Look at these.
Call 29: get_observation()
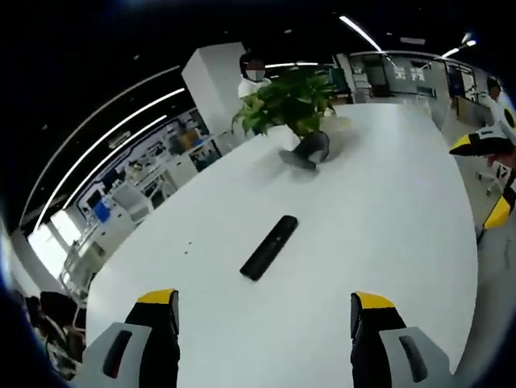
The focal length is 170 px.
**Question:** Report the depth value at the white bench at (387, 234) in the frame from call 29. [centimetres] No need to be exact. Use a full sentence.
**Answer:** The picture puts the white bench at (387, 234) in the frame from call 29 at a depth of 23 centimetres.

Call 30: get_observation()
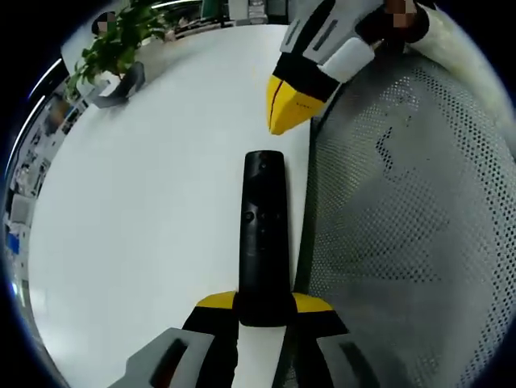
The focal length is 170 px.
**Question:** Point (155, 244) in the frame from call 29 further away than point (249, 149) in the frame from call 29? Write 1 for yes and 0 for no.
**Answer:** 0

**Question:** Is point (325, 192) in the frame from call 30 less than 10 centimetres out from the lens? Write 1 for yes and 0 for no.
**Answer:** 0

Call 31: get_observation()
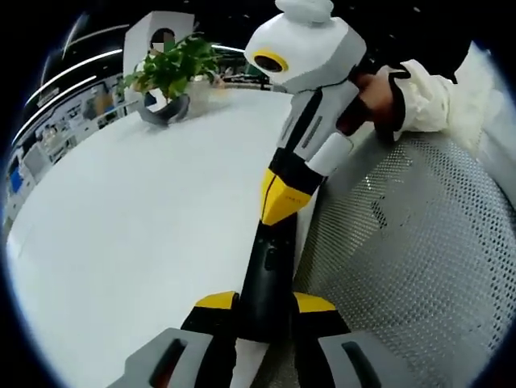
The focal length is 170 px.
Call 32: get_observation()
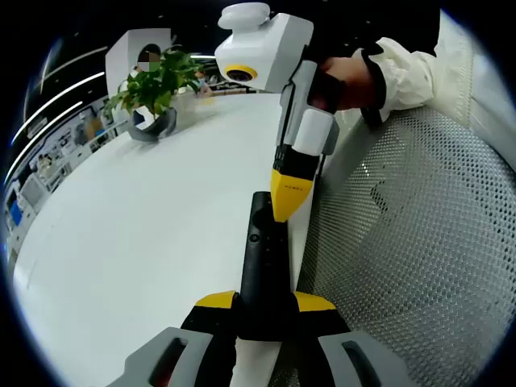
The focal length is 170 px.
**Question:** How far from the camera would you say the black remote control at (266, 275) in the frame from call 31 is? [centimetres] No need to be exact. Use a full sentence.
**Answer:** The black remote control at (266, 275) in the frame from call 31 has a depth from the camera of 12 centimetres.

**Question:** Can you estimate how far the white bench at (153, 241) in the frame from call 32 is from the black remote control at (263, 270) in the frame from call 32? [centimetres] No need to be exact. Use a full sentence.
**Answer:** The real-world distance between the black remote control at (263, 270) in the frame from call 32 and the white bench at (153, 241) in the frame from call 32 is approximately 13 centimetres.

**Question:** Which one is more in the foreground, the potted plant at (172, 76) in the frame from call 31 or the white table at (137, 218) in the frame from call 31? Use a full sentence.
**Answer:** Of the potted plant at (172, 76) in the frame from call 31 and the white table at (137, 218) in the frame from call 31, nearest the camera position is the white table.

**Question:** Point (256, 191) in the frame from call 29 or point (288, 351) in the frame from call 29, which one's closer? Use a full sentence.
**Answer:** Comparing point (288, 351) in the frame from call 29 and point (256, 191) in the frame from call 29, the smaller distance from the camera belongs to point (288, 351) in the frame from call 29.

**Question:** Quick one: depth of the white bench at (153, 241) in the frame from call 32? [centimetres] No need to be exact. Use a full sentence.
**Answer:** Looking through the camera, the white bench at (153, 241) in the frame from call 32 is about 16 centimetres away.

